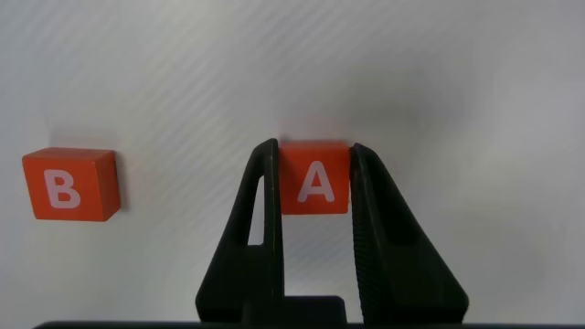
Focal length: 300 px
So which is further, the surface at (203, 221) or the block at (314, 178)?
The surface at (203, 221).

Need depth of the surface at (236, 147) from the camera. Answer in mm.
136 mm.

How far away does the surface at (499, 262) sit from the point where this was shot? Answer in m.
0.161 m.

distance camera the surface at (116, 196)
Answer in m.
0.137 m.

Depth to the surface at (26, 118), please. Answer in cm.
12.8 cm.

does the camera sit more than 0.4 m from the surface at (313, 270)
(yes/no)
No.

